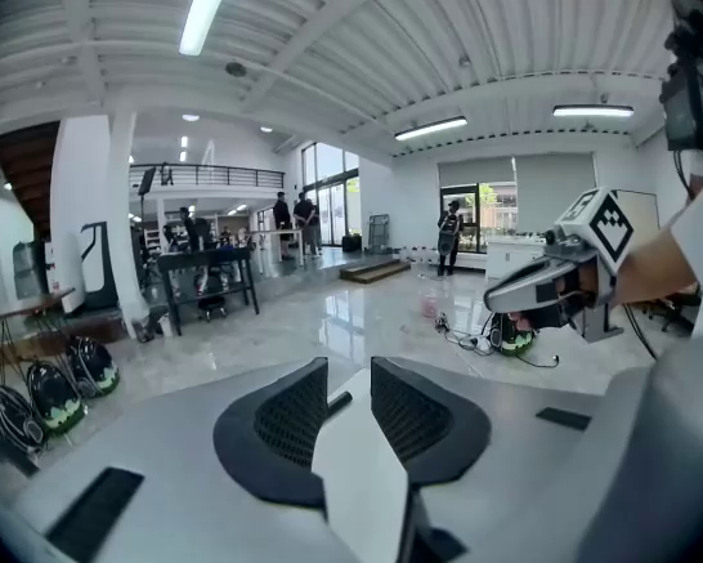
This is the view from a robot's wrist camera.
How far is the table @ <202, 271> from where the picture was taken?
2.06 meters.

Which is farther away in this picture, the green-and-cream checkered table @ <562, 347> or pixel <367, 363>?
Green-and-cream checkered table not visible.

